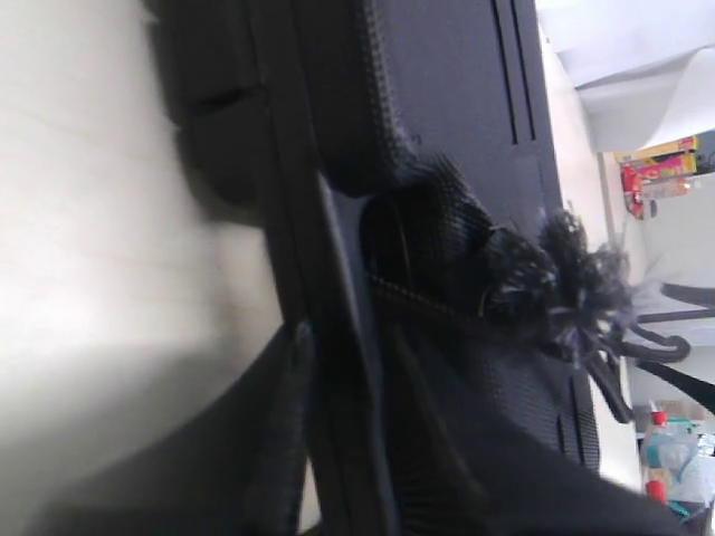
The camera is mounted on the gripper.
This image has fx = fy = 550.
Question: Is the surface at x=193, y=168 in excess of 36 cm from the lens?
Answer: No.

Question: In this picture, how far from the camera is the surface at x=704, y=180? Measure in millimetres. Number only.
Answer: 1883

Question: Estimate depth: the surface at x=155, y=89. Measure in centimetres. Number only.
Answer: 14.4

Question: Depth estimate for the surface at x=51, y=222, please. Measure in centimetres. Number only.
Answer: 11.5

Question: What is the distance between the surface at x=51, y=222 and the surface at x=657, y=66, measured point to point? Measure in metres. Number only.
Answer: 1.026

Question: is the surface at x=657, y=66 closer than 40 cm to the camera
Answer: No.

